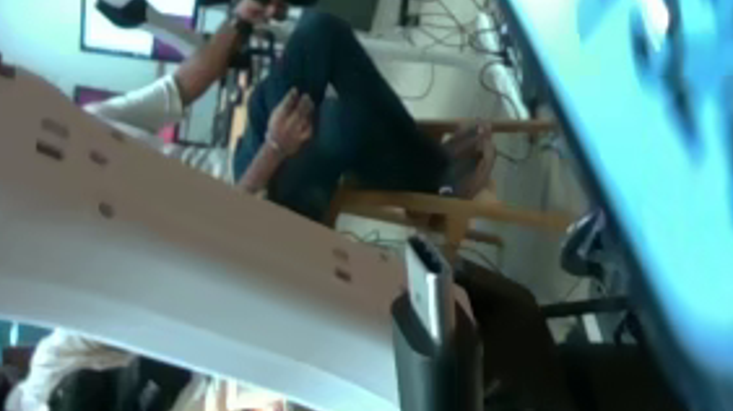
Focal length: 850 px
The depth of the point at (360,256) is 30 centimetres.
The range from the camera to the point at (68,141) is 25 centimetres.
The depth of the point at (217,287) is 26 centimetres.
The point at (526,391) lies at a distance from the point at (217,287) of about 13 centimetres.
